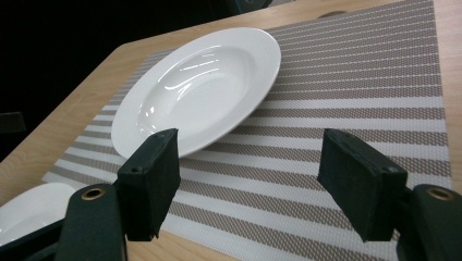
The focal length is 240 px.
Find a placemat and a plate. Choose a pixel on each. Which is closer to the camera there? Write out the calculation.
Placemat: at (254, 209), depth ≈ 18.0 cm
Plate: at (199, 91), depth ≈ 30.9 cm
Depths: 18.0 < 30.9
Answer: placemat
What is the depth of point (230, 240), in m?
0.172
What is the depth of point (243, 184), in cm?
19.8
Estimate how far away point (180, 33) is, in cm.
50.0
